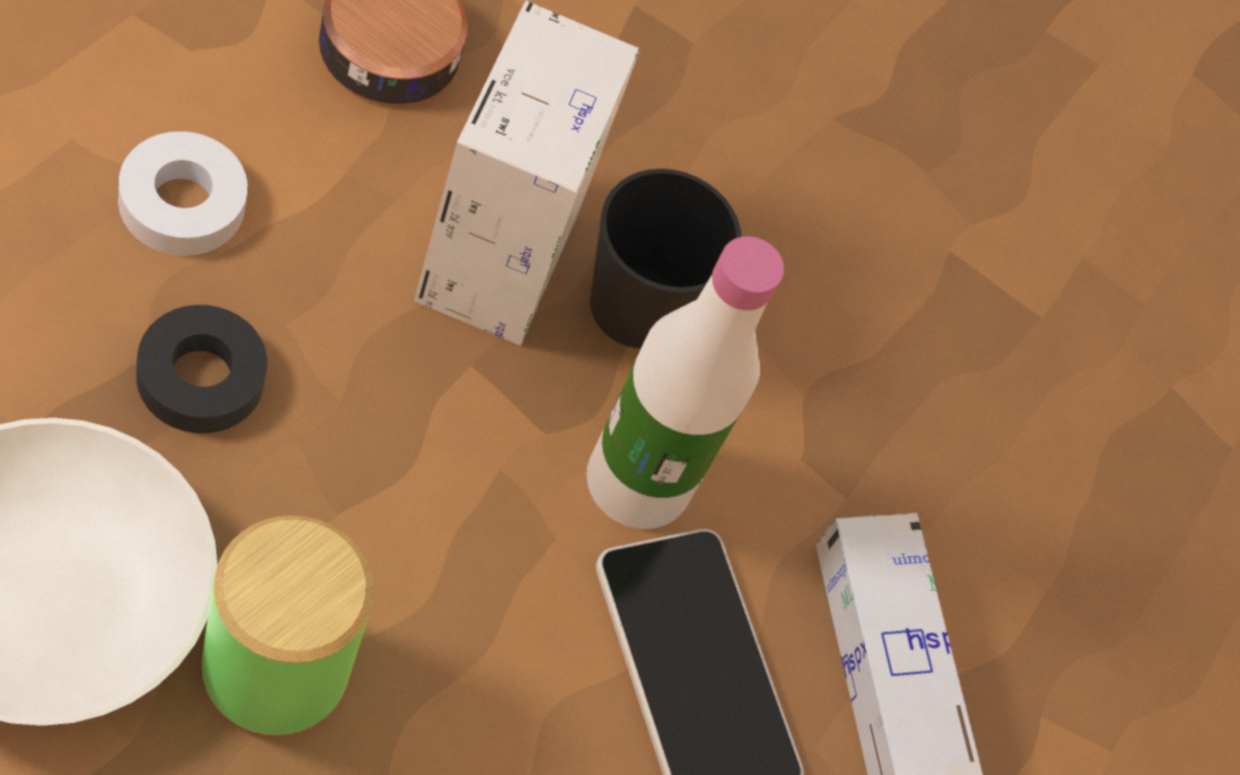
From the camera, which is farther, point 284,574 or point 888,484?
point 888,484

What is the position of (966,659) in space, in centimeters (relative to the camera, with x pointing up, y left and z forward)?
(-15.0, -19.1, 119.1)

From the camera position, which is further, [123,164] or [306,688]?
[123,164]

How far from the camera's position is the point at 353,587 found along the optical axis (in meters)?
1.01

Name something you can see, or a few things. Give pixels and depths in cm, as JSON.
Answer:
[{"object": "bottle", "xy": [685, 392], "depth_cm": 105.9}, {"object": "cup", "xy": [658, 245], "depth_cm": 124.4}]

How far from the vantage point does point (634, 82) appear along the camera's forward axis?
1328 mm

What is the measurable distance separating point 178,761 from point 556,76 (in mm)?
395

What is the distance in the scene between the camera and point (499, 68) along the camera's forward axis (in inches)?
43.73

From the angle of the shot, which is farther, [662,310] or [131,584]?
[662,310]

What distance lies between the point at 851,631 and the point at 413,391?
27.2cm

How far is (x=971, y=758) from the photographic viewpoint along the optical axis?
112.1cm

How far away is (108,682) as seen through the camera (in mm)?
1064

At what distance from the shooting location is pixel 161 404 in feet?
3.73

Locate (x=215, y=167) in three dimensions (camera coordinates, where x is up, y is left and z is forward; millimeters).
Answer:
(123, 226, 1211)

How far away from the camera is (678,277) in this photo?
4.105 ft

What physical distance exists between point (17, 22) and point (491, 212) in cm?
33.1

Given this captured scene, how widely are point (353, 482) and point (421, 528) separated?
45mm

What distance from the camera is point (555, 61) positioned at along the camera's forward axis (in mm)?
1121
